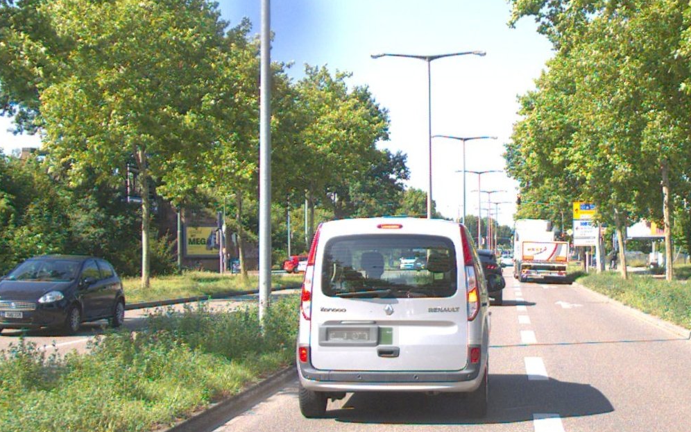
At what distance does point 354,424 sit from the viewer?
390 inches

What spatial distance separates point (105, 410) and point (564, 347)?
10.9 metres

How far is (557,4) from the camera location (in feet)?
78.9

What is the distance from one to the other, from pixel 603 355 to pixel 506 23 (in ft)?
31.8

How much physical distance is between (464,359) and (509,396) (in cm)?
270

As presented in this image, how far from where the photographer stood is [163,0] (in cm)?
3900

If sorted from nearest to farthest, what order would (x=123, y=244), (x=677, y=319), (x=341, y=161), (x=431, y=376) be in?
(x=431, y=376) < (x=677, y=319) < (x=123, y=244) < (x=341, y=161)

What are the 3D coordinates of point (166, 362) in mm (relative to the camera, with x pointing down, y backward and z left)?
(1305, -10701, 1657)

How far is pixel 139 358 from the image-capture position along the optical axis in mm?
11048

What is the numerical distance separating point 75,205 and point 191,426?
6261 cm

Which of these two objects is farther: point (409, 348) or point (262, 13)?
point (262, 13)

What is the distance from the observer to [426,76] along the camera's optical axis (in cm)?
5122

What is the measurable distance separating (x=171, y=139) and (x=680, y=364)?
23.7 metres

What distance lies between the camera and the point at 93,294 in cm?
2330

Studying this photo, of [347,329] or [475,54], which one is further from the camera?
[475,54]

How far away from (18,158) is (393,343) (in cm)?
6522

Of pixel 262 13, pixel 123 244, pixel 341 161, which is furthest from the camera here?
pixel 341 161

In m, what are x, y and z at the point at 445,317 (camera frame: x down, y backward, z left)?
(0.84, -9.61, -0.86)

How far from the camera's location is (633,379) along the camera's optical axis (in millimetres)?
13294

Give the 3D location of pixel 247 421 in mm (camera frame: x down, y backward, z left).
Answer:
(1786, -10373, 891)

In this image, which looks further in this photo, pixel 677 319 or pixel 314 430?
pixel 677 319

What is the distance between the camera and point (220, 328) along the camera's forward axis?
46.3 ft

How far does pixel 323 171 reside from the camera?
7099 cm
